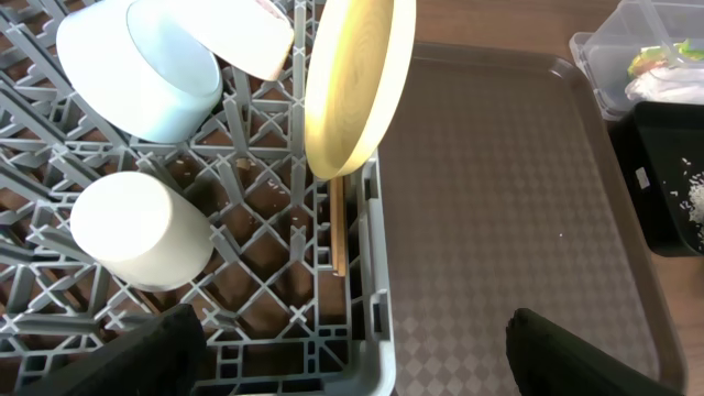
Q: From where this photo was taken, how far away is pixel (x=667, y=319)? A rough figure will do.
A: 35 centimeters.
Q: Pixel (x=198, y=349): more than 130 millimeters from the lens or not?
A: Nope.
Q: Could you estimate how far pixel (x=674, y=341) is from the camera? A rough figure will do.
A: 35 centimeters.
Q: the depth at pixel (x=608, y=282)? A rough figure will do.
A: 37 centimeters.
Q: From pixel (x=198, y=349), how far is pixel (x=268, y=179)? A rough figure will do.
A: 26 centimeters.
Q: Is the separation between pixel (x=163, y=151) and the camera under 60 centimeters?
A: Yep.
